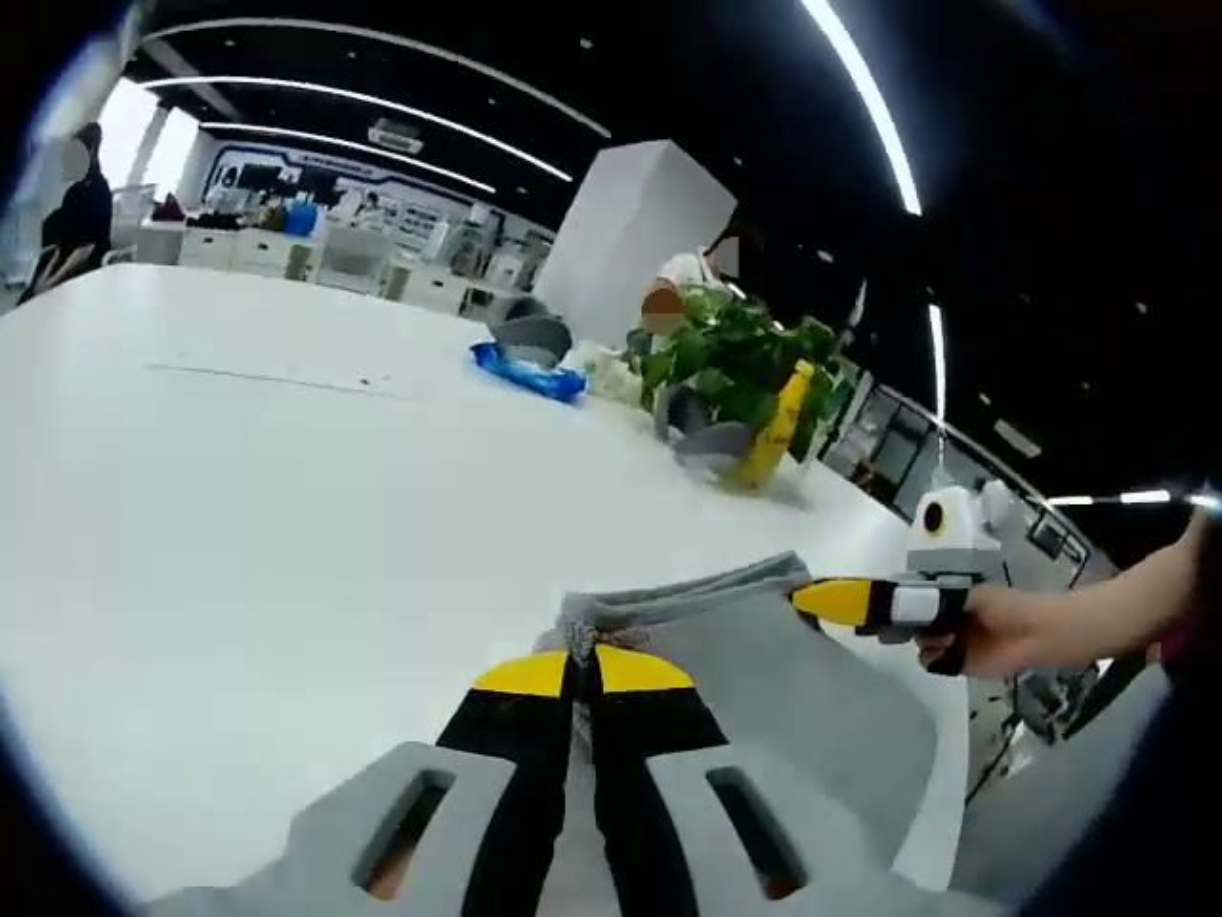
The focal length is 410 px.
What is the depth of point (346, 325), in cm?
48.0
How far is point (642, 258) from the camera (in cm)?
305.8
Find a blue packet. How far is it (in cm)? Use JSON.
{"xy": [562, 383], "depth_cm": 56.4}
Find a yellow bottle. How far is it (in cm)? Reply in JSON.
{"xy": [753, 472], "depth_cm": 57.4}
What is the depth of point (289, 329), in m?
0.37
